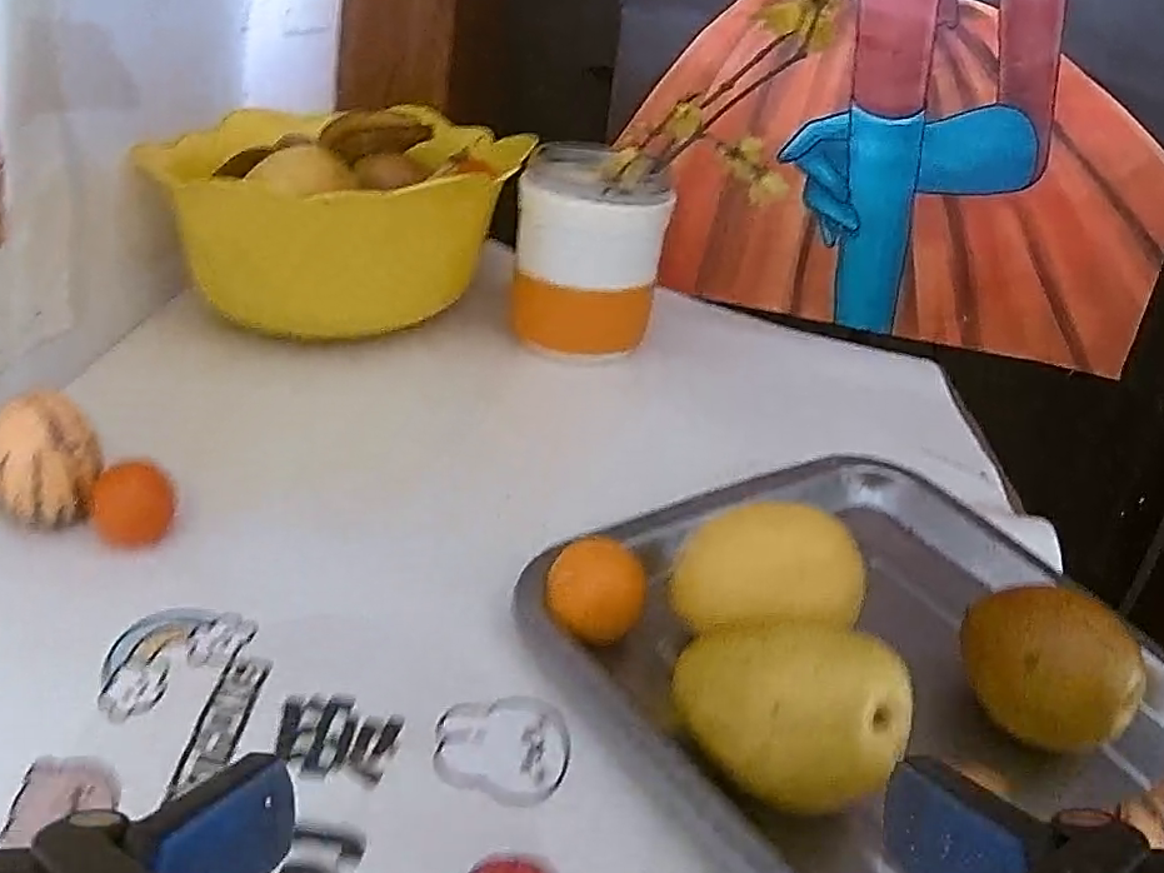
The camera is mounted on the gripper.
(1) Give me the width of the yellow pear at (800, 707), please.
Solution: roughly 6.5 centimetres
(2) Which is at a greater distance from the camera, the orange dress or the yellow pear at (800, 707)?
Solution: the orange dress
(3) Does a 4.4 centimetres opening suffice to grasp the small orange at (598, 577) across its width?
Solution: yes
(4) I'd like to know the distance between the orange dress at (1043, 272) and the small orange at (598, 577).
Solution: roughly 75.0 centimetres
